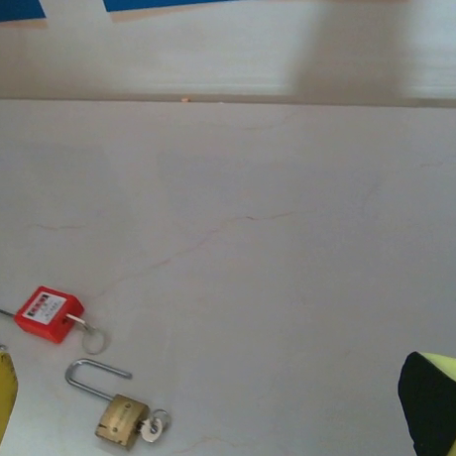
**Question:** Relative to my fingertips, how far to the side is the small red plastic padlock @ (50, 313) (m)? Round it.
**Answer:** left: 0.13 m

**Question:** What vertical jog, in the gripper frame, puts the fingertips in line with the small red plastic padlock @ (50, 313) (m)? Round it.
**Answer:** down: 0.14 m

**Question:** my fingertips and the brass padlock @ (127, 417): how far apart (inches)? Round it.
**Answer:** approx. 8 in

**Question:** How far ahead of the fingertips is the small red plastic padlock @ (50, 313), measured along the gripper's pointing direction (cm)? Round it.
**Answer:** approx. 19 cm

